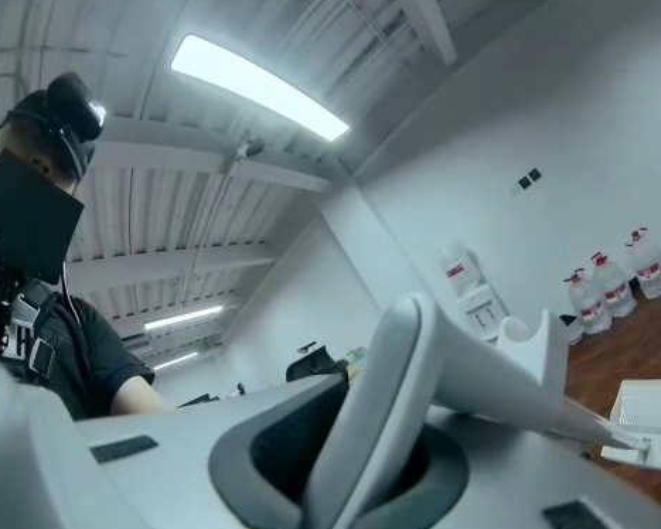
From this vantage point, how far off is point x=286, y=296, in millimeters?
3438
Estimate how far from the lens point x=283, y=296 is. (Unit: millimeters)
3483
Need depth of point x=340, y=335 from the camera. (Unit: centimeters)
283.6
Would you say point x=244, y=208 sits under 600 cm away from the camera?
Yes
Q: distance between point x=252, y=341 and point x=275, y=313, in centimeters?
121.0
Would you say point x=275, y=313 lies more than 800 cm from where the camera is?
No
